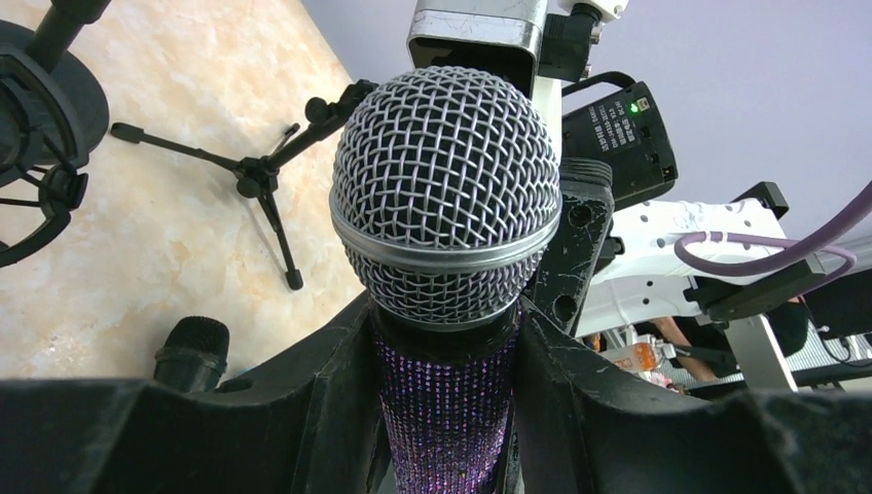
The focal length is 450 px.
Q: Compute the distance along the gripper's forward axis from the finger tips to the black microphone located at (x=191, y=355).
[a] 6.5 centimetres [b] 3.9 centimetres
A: [a] 6.5 centimetres
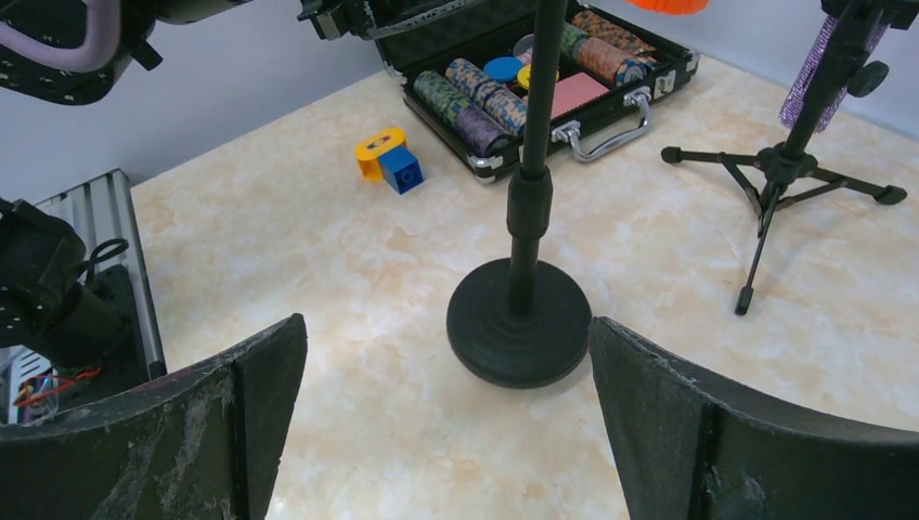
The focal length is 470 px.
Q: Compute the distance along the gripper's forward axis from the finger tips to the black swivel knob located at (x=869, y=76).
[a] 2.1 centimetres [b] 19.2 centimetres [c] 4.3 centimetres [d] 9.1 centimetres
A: [b] 19.2 centimetres
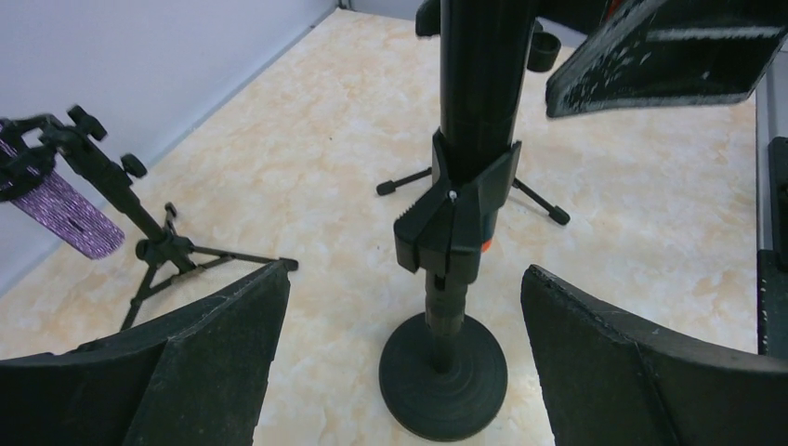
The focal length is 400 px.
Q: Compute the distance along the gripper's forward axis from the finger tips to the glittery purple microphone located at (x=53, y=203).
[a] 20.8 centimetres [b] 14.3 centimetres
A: [b] 14.3 centimetres
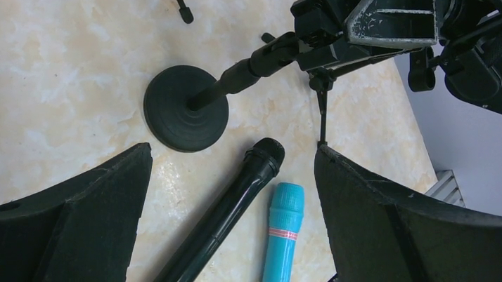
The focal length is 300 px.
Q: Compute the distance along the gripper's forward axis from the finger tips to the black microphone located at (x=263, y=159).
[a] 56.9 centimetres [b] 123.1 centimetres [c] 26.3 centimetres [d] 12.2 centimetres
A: [d] 12.2 centimetres
